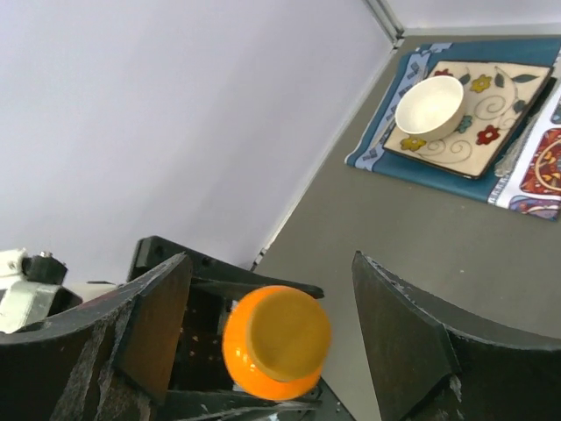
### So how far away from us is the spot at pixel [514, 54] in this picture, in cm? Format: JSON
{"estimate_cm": 58.9}

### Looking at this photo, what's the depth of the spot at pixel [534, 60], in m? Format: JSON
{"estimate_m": 0.560}

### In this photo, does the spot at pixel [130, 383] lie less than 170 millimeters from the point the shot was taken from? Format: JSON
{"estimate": true}

